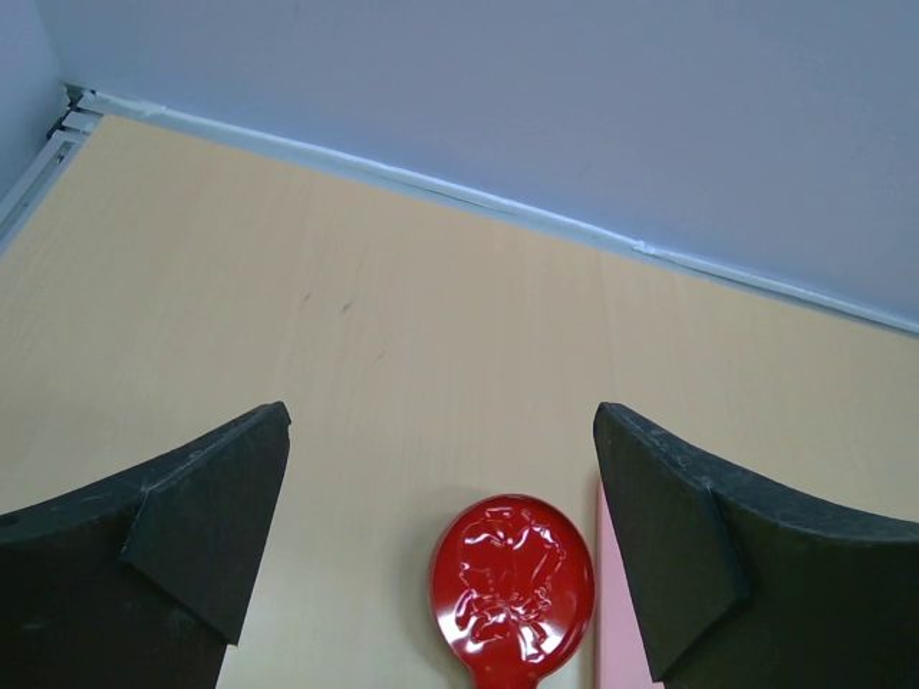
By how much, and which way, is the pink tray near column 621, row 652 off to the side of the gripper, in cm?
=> 11cm to the right
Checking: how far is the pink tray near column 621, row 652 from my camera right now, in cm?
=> 38cm
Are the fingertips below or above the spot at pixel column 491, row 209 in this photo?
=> below
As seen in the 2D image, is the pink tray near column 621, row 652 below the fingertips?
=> yes
